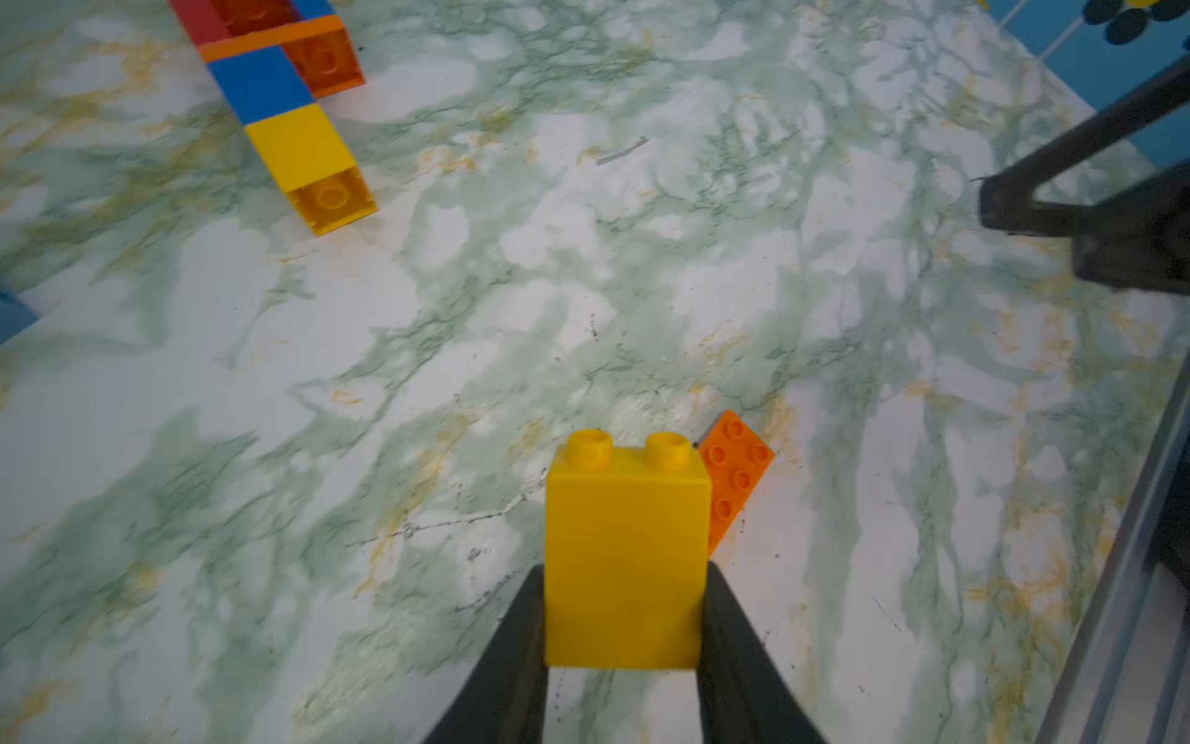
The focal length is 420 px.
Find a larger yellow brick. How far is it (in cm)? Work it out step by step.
Pixel: (625, 497)
Opposite edges: (546, 547), (706, 552)
Span in the image = √((706 − 546)² + (552 − 547)²) = 160 px
Actual span ≈ 3.2 cm
Depth = focal length × actual span ÷ span in the image = 420 × 3.2 ÷ 160 = 8.4 cm
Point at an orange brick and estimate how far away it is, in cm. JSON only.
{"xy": [737, 458], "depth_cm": 20.5}
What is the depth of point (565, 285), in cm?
22.7
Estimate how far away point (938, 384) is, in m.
0.26
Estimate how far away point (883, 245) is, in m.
0.29
